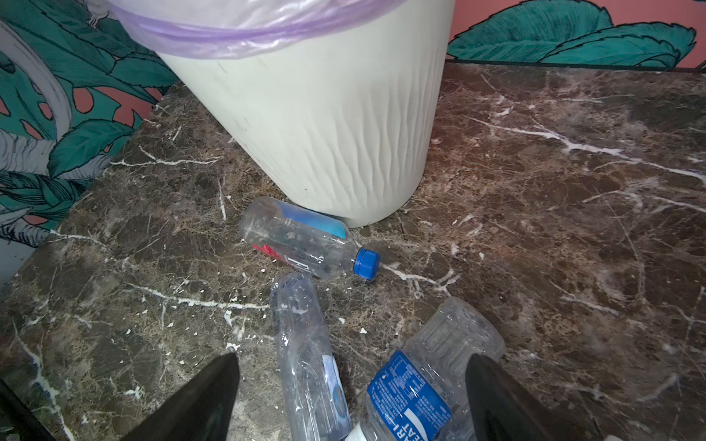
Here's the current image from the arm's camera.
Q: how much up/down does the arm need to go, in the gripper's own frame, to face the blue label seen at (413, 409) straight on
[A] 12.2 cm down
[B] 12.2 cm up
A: [A] 12.2 cm down
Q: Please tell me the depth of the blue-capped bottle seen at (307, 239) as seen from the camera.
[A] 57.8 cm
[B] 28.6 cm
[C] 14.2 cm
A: [B] 28.6 cm
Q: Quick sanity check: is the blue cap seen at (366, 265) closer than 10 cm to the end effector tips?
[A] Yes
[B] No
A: [B] No
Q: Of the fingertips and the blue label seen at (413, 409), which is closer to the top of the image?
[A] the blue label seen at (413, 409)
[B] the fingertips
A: [B] the fingertips
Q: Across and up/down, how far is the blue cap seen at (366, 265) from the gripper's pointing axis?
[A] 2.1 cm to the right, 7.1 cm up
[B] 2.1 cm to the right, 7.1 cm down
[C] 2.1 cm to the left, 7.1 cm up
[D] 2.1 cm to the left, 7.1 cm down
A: [B] 2.1 cm to the right, 7.1 cm down
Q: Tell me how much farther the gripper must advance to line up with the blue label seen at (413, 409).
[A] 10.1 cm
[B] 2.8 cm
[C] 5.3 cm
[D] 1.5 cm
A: [C] 5.3 cm
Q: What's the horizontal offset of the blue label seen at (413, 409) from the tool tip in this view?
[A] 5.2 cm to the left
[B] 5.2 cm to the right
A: [B] 5.2 cm to the right
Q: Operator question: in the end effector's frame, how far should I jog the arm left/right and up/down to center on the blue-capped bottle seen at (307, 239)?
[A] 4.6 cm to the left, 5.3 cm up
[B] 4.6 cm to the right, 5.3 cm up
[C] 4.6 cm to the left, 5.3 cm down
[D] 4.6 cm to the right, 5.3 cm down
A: [C] 4.6 cm to the left, 5.3 cm down
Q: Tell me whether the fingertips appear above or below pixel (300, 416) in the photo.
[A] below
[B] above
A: [B] above
